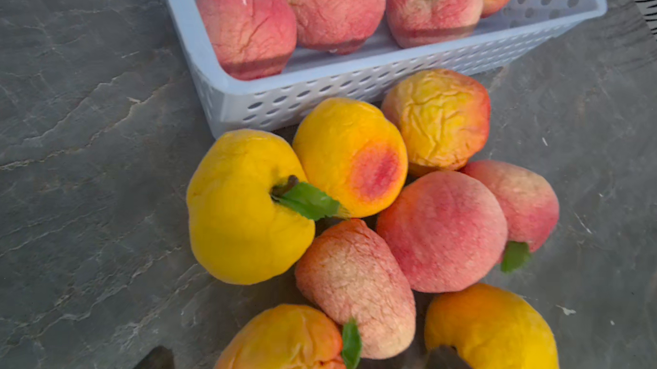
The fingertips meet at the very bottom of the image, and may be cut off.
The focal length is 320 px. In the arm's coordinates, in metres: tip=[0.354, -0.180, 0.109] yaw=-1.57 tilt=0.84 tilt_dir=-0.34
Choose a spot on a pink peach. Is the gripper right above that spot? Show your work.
Pink peach: pixel (350, 277)
Going straight down, the gripper lands at: (252, 332)
Gap right in the picture ≈ 0.046 m
Gap up in the picture ≈ 0.023 m
Picture right, in the arm's axes = (cos(yaw), sin(yaw)) = (cos(-1.57), sin(-1.57)) = (0.001, -1.000)
Picture up, in the arm's axes = (-sin(yaw), cos(yaw)) = (1.000, 0.001)
Move = gap right · picture right + gap up · picture up = 0.046 · (0.001, -1.000) + 0.023 · (1.000, 0.001) = (0.023, -0.046) m
New position = tip + move = (0.354, -0.180) + (0.023, -0.046) = (0.377, -0.226) m
Length of the move = √(0.023² + (-0.046)²) = 0.051 m
Lined up (within 0.02 m)? 0.051 ≥ 0.02, so no
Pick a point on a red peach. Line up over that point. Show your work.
Red peach: pixel (443, 228)
Going straight down, the gripper lands at: (252, 332)
Gap right in the picture ≈ 0.097 m
Gap up in the picture ≈ 0.047 m
Picture right, in the arm's axes = (cos(yaw), sin(yaw)) = (cos(-1.57), sin(-1.57)) = (0.001, -1.000)
Picture up, in the arm's axes = (-sin(yaw), cos(yaw)) = (1.000, 0.001)
Move = gap right · picture right + gap up · picture up = 0.097 · (0.001, -1.000) + 0.047 · (1.000, 0.001) = (0.047, -0.097) m
New position = tip + move = (0.354, -0.180) + (0.047, -0.097) = (0.401, -0.277) m
Length of the move = √(0.047² + (-0.097)²) = 0.108 m
Already lined up (within 0.02 m)? 0.108 ≥ 0.02, so no
